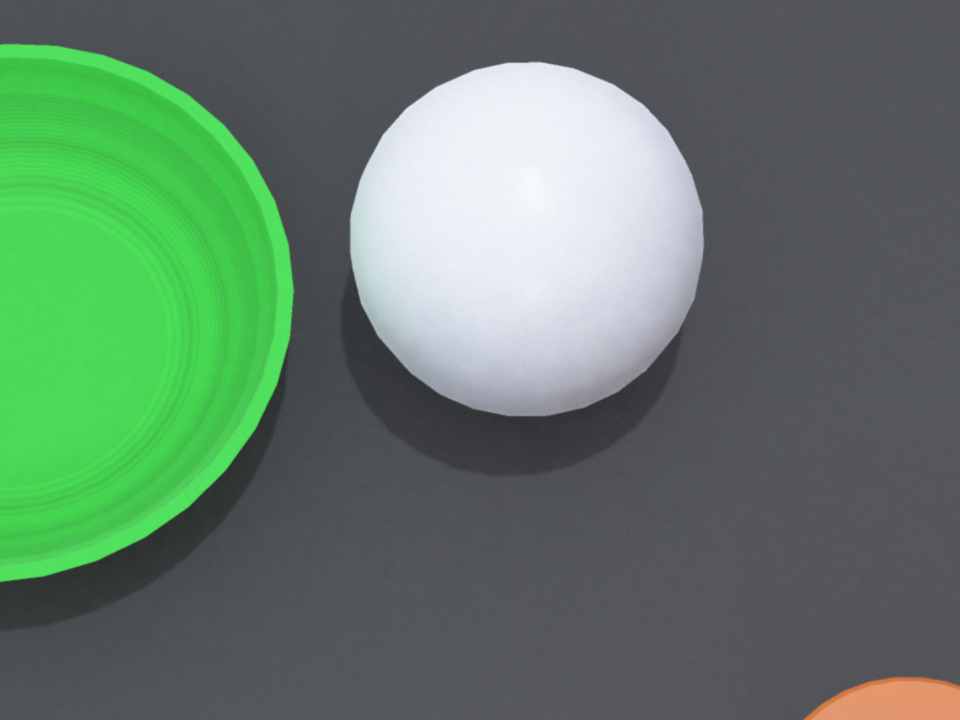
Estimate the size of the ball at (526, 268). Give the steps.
Actual span ~ 6.6 cm
Opposite edges: (526, 63), (526, 415)
Span in pixels = 415 - 63 = 352 px
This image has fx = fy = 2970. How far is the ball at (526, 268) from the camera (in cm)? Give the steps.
Distance from the camera = focal length * actual span / span in pixels = 2970 * 6.6 / 352 = 55.7 cm
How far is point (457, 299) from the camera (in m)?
0.541
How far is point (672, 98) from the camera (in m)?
0.620
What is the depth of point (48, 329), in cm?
59.7
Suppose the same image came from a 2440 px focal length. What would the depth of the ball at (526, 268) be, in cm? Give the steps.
Distance from the camera = focal length * actual span / span in pixels = 2440 * 6.6 / 352 = 45.8 cm
